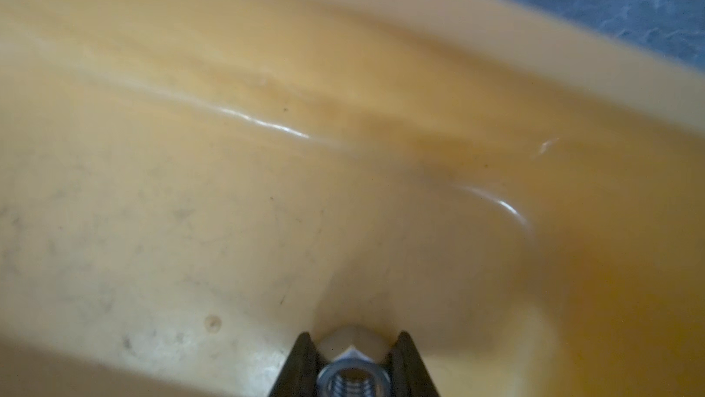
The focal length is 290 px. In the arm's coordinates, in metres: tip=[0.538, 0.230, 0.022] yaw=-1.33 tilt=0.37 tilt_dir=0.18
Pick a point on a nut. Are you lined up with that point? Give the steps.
Nut: at (352, 388)
Spot straight below the gripper: (350, 353)
Gap right in the image ≈ 0.001 m
Gap up in the image ≈ -0.008 m
Image right, in the arm's axes = (cos(yaw), sin(yaw)) = (cos(-1.33), sin(-1.33)) = (0.238, -0.971)
Image up, in the arm's axes = (-sin(yaw), cos(yaw)) = (0.971, 0.238)
Move = gap right * image right + gap up * image up = 0.001 * (0.238, -0.971) + (-0.008) * (0.971, 0.238) = (-0.008, -0.003) m
New position = tip + move = (0.538, 0.230) + (-0.008, -0.003) = (0.530, 0.227) m
Distance to move = sqrt((-0.008)^2 + (-0.003)^2) = 0.009 m
Lined up (within 0.02 m)? 0.009 < 0.02, so yes
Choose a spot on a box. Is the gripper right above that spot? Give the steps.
Box: at (156, 203)
Spot straight below the gripper: (350, 353)
Gap right in the image ≈ -0.061 m
Gap up in the image ≈ 0.046 m
Image right, in the arm's axes = (cos(yaw), sin(yaw)) = (cos(-1.33), sin(-1.33)) = (0.238, -0.971)
Image up, in the arm's axes = (-sin(yaw), cos(yaw)) = (0.971, 0.238)
Move = gap right * image right + gap up * image up = -0.061 * (0.238, -0.971) + 0.046 * (0.971, 0.238) = (0.030, 0.070) m
New position = tip + move = (0.538, 0.230) + (0.030, 0.070) = (0.568, 0.300) m
Distance to move = sqrt(0.030^2 + 0.070^2) = 0.076 m
Lined up (within 0.02 m)? 0.076 >= 0.02, so no
